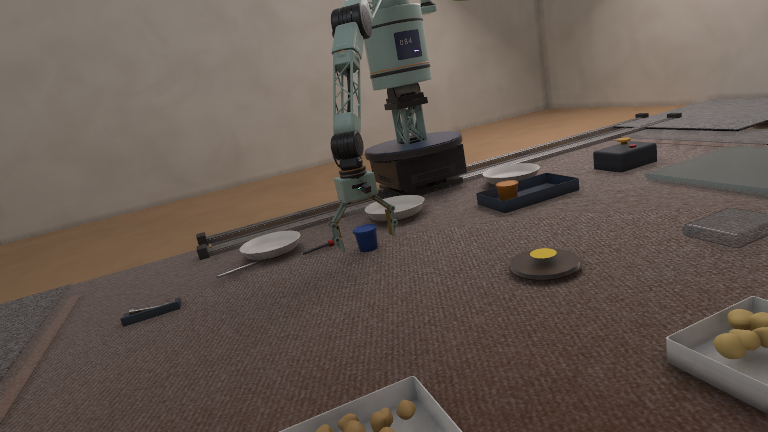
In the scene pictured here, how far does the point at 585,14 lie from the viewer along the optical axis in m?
3.994

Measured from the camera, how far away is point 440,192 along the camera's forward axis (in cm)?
229.2

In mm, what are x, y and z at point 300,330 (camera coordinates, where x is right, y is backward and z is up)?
(-214, -1218, -294)

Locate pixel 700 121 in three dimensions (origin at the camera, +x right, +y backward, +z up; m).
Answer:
(1.748, -2.621, 0.522)

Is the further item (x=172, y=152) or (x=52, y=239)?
(x=172, y=152)

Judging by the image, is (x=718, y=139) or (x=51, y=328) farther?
(x=718, y=139)

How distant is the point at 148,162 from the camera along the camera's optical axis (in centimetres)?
351.1

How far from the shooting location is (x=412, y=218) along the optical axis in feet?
6.464

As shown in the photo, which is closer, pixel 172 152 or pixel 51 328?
pixel 51 328

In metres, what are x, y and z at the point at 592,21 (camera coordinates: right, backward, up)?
(1.735, -3.948, 1.619)

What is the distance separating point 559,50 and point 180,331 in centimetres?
417.3

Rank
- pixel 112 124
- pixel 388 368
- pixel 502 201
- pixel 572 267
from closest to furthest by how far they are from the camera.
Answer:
pixel 388 368 → pixel 572 267 → pixel 502 201 → pixel 112 124

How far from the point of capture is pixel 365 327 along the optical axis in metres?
1.169

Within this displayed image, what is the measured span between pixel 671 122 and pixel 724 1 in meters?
0.970

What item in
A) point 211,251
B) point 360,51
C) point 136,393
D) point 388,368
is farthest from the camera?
point 211,251

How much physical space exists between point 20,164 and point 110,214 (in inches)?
24.79

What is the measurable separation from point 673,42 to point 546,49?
1316mm

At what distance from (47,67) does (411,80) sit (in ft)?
8.576

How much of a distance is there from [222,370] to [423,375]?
484mm

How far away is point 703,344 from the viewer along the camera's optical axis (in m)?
0.865

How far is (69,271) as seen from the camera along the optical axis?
2.261m

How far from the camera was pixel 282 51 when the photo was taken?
12.160 feet

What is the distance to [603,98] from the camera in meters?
4.061
